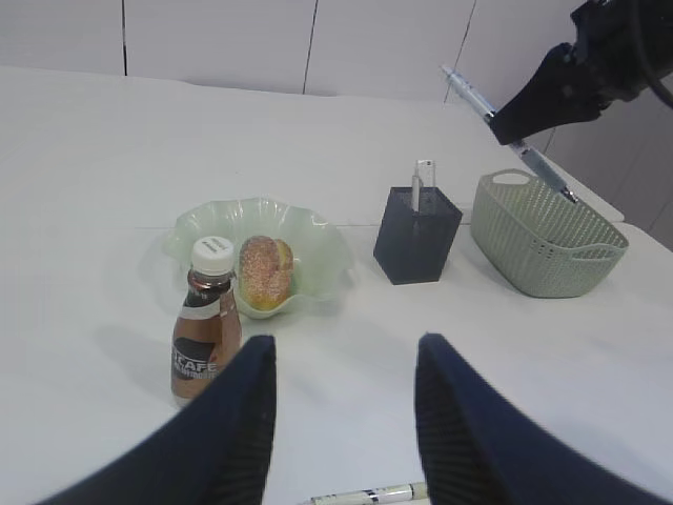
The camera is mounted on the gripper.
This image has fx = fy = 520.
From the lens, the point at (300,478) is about 43.2 cm away.
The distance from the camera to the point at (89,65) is 110.9 cm.
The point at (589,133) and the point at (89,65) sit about 142.8 cm from each other.
